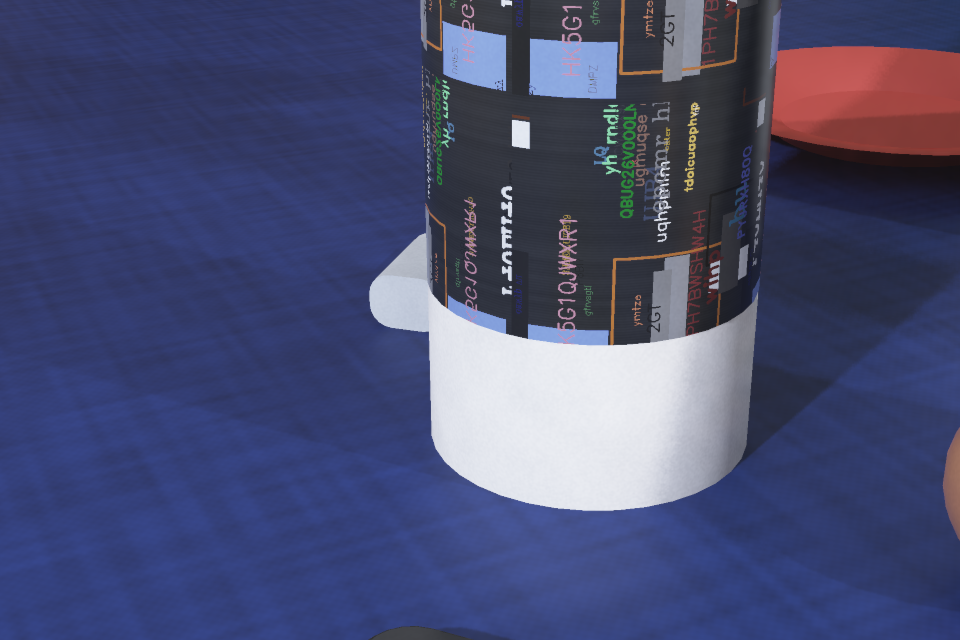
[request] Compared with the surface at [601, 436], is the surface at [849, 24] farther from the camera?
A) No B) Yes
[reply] B
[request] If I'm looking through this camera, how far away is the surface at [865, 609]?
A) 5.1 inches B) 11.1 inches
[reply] B
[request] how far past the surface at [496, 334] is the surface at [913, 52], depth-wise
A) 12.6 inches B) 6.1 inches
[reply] A
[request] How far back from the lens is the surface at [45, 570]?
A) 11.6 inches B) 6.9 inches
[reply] A
